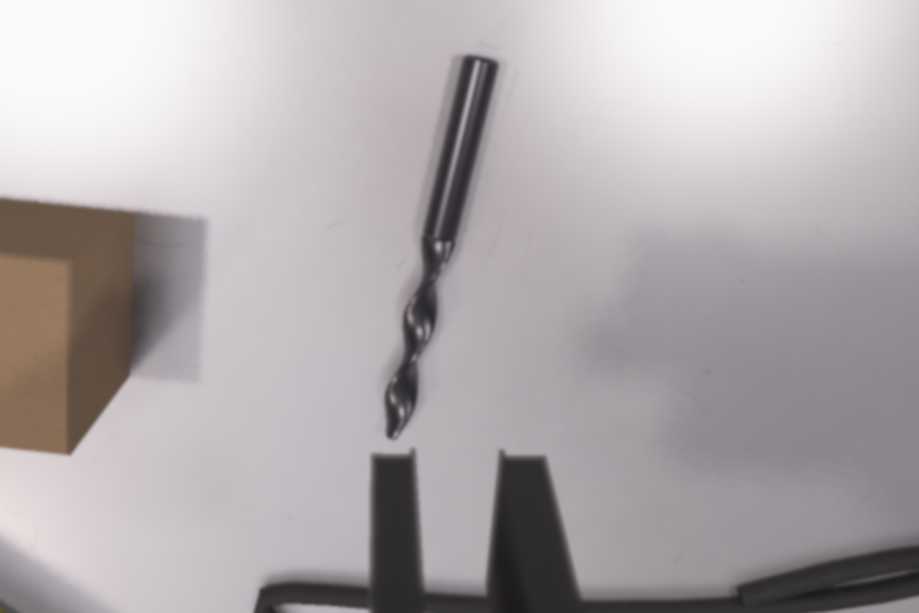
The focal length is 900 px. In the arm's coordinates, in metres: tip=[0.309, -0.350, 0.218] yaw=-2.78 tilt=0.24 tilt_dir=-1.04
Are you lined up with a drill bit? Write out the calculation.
Drill bit: pixel (440, 229)
Spot straight below the gripper: (428, 248)
Offset right in the picture ≈ 0.003 m
Offset up in the picture ≈ 0.006 m
Picture right, in the arm's axes = (cos(yaw), sin(yaw)) = (cos(-2.78), sin(-2.78)) = (-0.935, -0.354)
Picture up, in the arm's axes = (-sin(yaw), cos(yaw)) = (0.354, -0.935)
Move = offset right · picture right + offset up · picture up = 0.003 · (-0.935, -0.354) + 0.006 · (0.354, -0.935) = (-0.001, -0.007) m
New position = tip + move = (0.309, -0.350) + (-0.001, -0.007) = (0.308, -0.357) m
Length of the move = √((-0.001)² + (-0.007)²) = 0.007 m
Lined up (within 0.02 m)? 0.007 < 0.02, so yes
